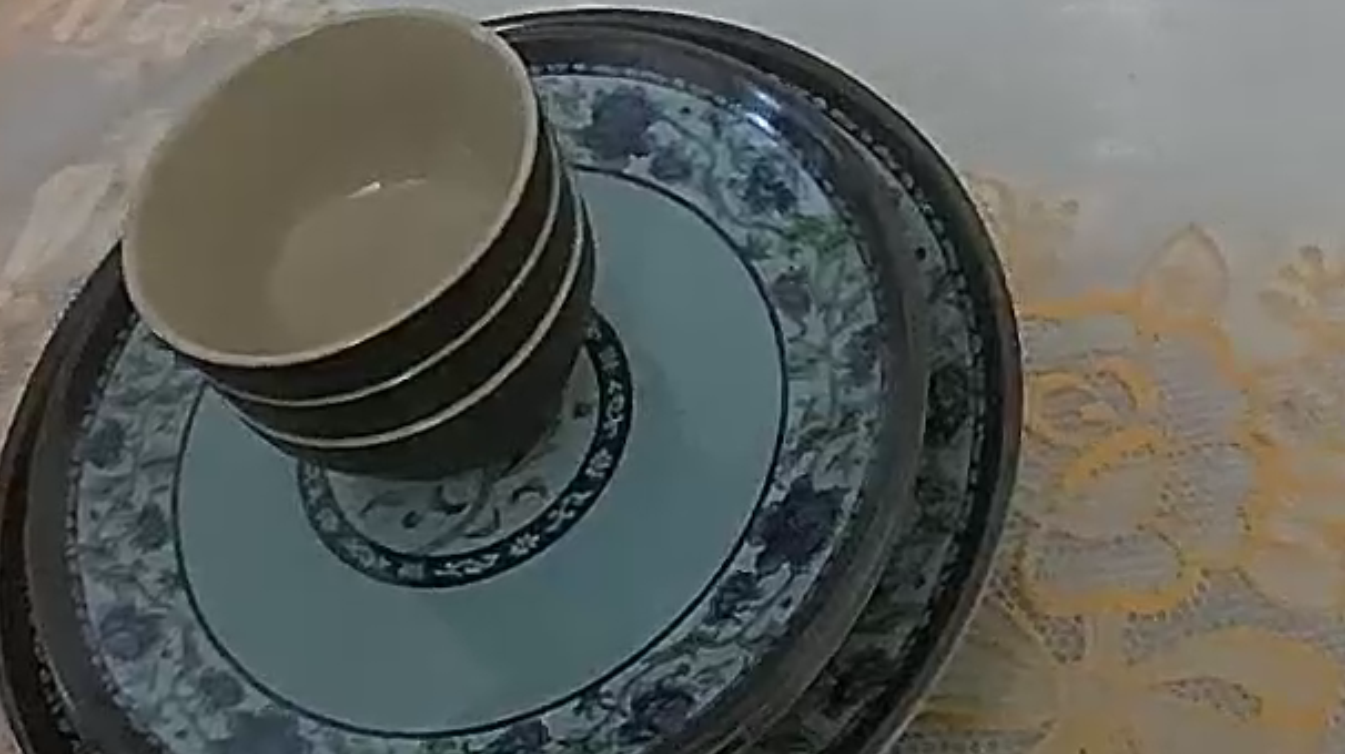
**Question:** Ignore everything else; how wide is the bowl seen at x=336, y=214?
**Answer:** 2.3 inches

